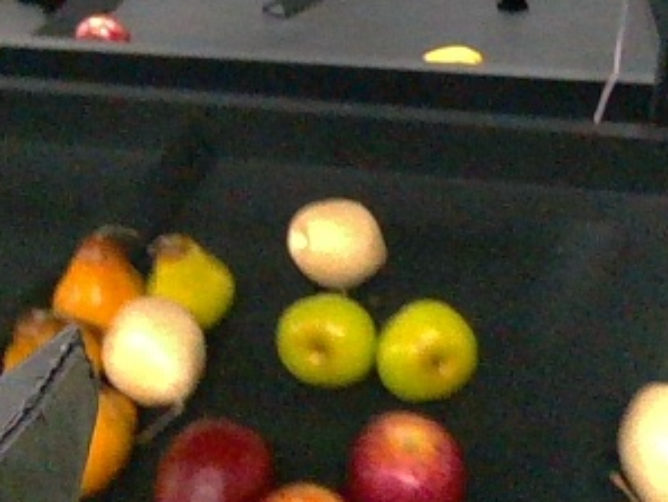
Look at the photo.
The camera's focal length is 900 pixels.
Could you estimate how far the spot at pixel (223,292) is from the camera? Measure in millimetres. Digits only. 742
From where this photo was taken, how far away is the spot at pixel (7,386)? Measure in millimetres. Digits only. 90
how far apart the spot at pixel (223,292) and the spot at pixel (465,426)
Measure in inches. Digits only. 8.7
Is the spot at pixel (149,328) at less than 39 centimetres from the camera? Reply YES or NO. NO
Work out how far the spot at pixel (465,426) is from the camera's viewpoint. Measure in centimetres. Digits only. 66.8
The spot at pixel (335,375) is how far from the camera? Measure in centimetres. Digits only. 67.9
